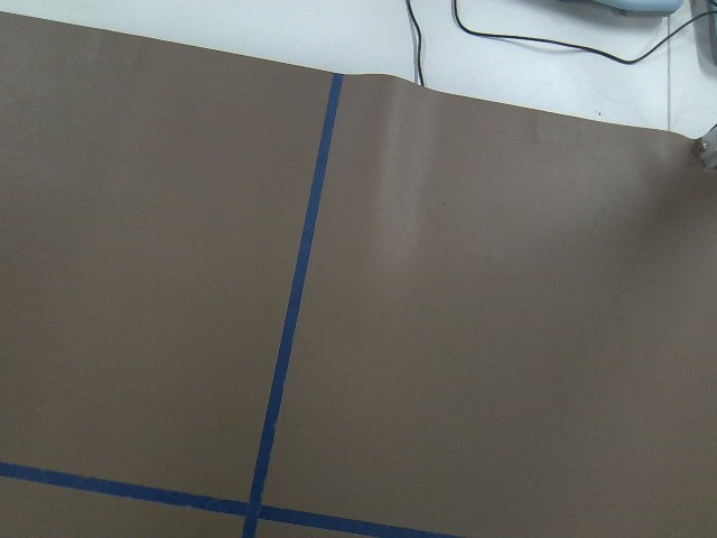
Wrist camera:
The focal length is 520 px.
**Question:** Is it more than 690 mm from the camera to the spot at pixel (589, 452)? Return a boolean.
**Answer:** false

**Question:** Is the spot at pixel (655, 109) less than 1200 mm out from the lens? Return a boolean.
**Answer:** true

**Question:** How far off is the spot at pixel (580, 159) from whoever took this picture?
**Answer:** 506 mm

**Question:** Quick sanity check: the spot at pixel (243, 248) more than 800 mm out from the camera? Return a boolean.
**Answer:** false

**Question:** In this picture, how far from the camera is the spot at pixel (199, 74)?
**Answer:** 499 mm

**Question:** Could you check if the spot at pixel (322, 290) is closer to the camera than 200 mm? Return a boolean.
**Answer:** false

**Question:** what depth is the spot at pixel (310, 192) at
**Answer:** 478 mm

